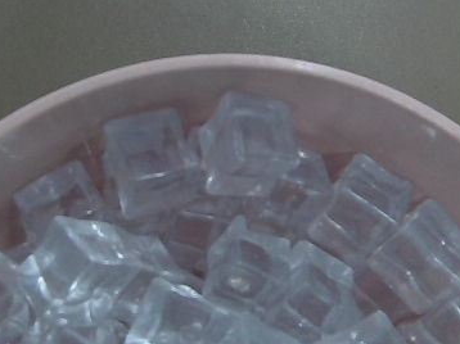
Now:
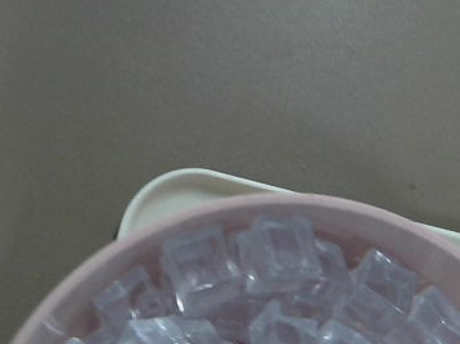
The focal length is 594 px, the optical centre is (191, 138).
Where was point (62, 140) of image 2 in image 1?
[0, 40]
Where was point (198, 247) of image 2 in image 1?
[149, 132]
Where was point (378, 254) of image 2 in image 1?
[367, 160]
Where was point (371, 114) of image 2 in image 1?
[359, 36]
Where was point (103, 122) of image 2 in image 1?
[50, 23]
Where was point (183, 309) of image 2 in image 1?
[125, 208]
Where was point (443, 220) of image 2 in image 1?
hidden
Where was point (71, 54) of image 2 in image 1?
out of view
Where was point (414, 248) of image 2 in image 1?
[413, 143]
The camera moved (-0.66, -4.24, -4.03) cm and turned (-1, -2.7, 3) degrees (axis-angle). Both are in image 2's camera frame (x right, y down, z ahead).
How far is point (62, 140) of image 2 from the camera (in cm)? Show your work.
In image 1: (0, 40)
Lens distortion: small
Without the rotation = (0, 40) rotated by (1, 2.7, -3) degrees = (25, 40)
Parallax in y = 40 - 140 = -100 px
Pixels from centre = 40 - 138 = -98 px
Depth = (focal length * move down - pixels from centre * move ahead) / parallax = (594 * (-4.24) - (-98) * (-4.03)) / (-100) = (-2518.56 - 394.94) / (-100) = -2913.5 / (-100) = 29.1 cm
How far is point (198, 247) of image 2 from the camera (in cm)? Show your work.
In image 1: (149, 132)
Lens distortion: small
Without the rotation = (149, 132) rotated by (1, 2.7, -3) degrees = (177, 123)
Parallax in y = 123 - 247 = -124 px
Pixels from centre = 123 - 138 = -15 px
Depth = (focal length * move down - pixels from centre * move ahead) / parallax = (594 * (-4.24) - (-15) * (-4.03)) / (-124) = (-2518.56 - 60.45) / (-124) = -2579.01 / (-124) = 20.8 cm
